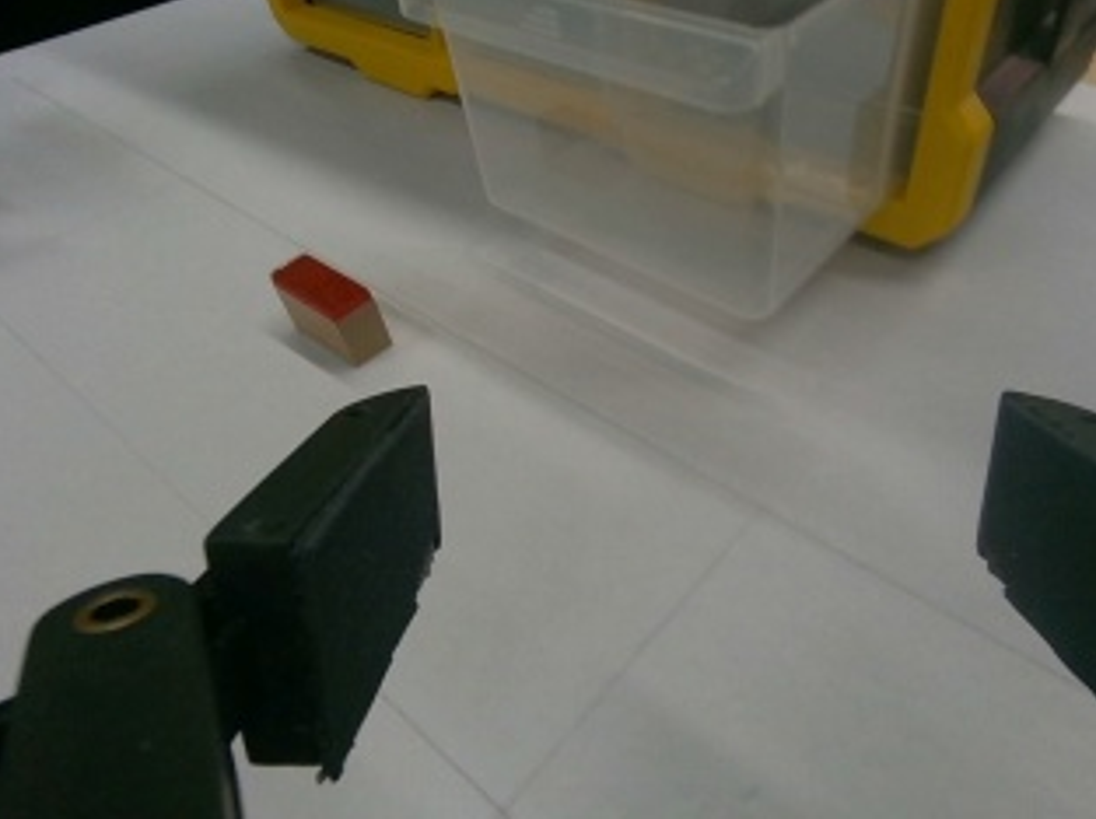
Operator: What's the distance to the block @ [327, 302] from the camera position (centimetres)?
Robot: 23.2 cm
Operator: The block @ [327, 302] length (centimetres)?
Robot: 4.2 cm
